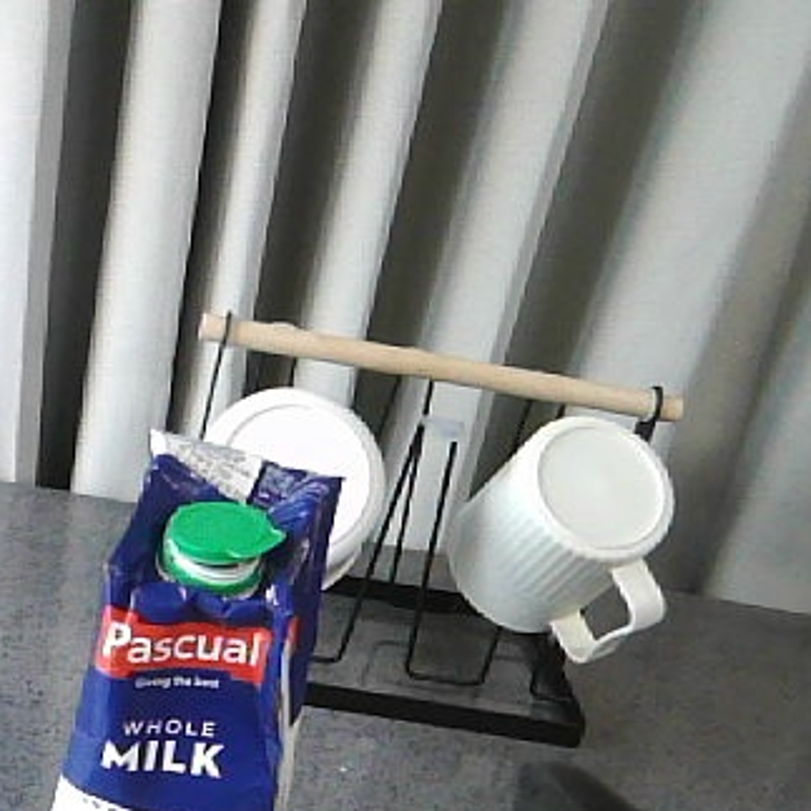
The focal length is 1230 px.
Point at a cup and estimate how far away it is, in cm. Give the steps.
Position in the image: (563, 526)
Opposite edges: (500, 623), (659, 463)
Apparent size = √((659 − 500)² + (623 − 463)²) = 226 px
True size ≈ 11.5 cm
Depth = focal length × true size / apparent size = 1230 × 11.5 / 226 = 62.6 cm
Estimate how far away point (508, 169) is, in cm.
71.3
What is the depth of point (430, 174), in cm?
73.9
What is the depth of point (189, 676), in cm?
36.1
